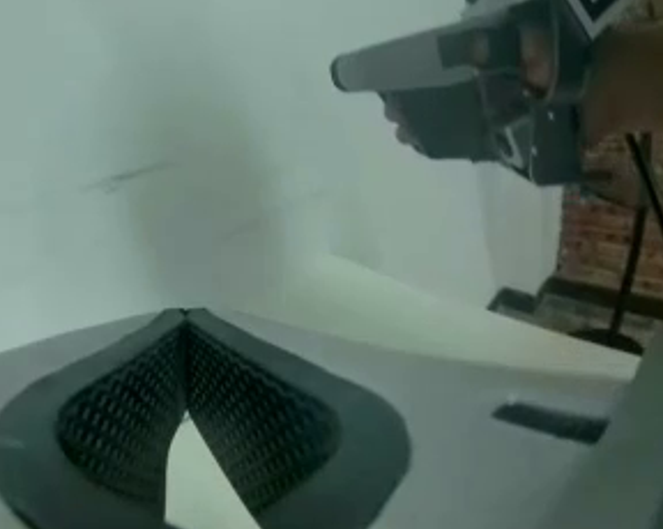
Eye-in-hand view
- Depth check: is the surface at (323, 286) in front of the surface at (199, 42) from the camera's point of view?
a: Yes b: No
- b
- What's the camera depth reading for the surface at (440, 14)?
a: 1569 millimetres b: 4254 millimetres c: 2584 millimetres d: 953 millimetres
- d
- Distance of the surface at (77, 226) from the lens?
a: 92 millimetres b: 412 millimetres c: 871 millimetres d: 195 millimetres
- b
- Report the depth value at the surface at (378, 221).
a: 905 millimetres b: 1836 millimetres
- a
- Give the depth of the surface at (369, 182) relative to the camera.
a: 1854 millimetres b: 573 millimetres c: 1253 millimetres d: 847 millimetres
- d
- What's the camera's distance to the surface at (311, 311)?
a: 948 millimetres b: 1438 millimetres c: 625 millimetres
- c
- how far is it the surface at (369, 182) to the surface at (378, 221)
a: 677 millimetres b: 196 millimetres c: 105 millimetres d: 364 millimetres
- c
- Estimate the real-world distance between the surface at (199, 42) and the surface at (440, 14).
a: 856 millimetres b: 1266 millimetres
- a
